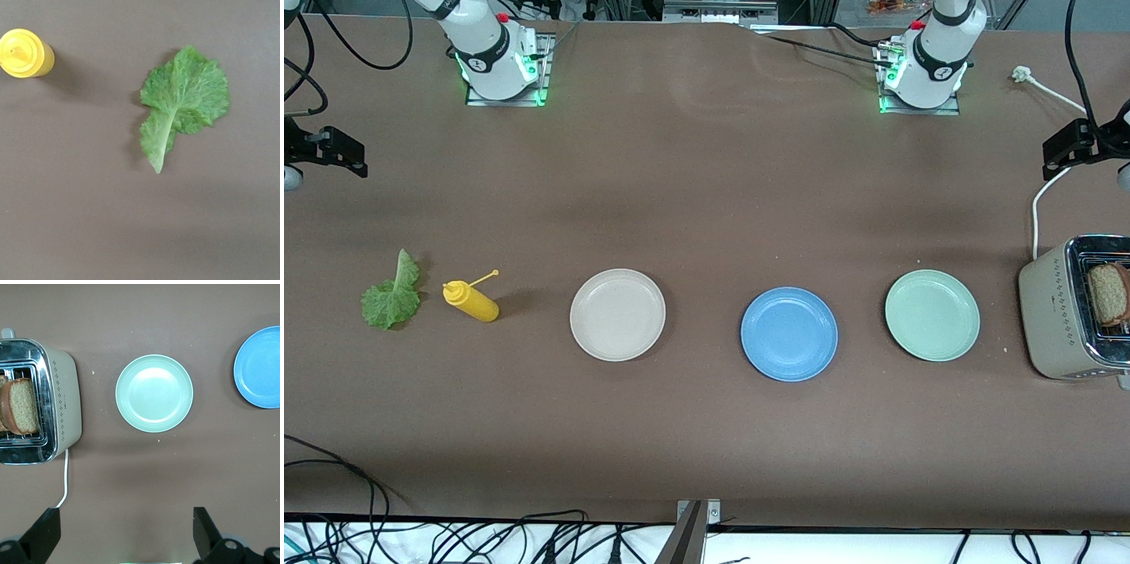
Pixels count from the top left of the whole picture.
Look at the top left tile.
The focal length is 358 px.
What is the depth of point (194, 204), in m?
0.547
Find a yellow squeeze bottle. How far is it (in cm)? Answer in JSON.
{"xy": [24, 54], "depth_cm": 34.6}
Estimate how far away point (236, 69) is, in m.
0.501
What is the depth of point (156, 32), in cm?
48.8
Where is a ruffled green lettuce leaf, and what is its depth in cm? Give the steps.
Location: (182, 103)
Opposite edges: (140, 135), (218, 65)
Apparent size = sqrt((218 - 140)^2 + (135 - 65)^2) = 105 px
Real size: about 14.5 cm
Distance from the camera = focal length * real size / apparent size = 358 * 14.5 / 105 = 49.4 cm
